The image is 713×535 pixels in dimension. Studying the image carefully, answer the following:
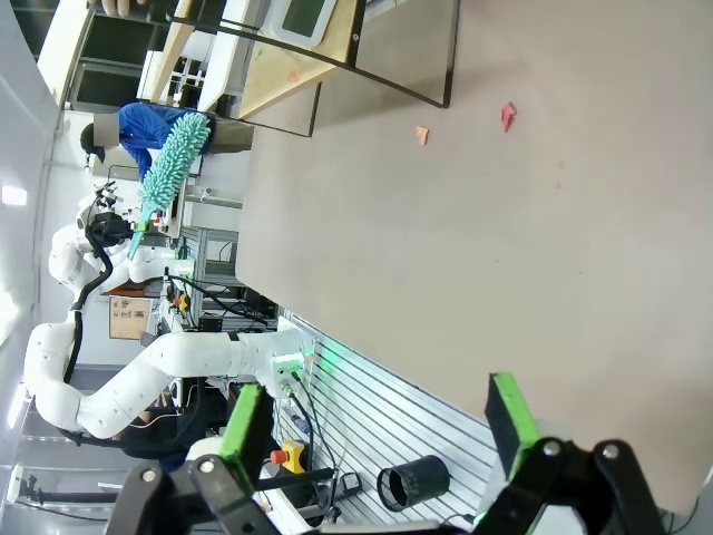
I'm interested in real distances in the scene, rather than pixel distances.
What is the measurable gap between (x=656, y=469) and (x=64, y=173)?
611.0 cm

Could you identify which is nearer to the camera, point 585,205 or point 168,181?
point 585,205

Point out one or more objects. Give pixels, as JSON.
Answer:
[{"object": "shelf", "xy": [302, 57]}]

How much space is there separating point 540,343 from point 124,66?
5579 mm

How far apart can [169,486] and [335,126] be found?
2.383 ft

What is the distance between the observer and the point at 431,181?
1.687 ft

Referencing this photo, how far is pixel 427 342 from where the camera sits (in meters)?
0.506

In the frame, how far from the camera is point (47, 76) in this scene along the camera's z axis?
329.1 cm

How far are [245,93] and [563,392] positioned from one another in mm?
726

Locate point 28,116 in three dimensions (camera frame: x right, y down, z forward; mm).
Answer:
(-3627, -1756, 3083)

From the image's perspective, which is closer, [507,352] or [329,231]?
[507,352]

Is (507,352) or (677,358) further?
(507,352)

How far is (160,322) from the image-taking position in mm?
2906

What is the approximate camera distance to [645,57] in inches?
10.48

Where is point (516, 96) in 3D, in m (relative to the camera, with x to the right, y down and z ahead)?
(0.182, -0.204, 0.400)

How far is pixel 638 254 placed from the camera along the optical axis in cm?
28.9

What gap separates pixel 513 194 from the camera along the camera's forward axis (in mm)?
407

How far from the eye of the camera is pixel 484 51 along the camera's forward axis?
43.7 cm
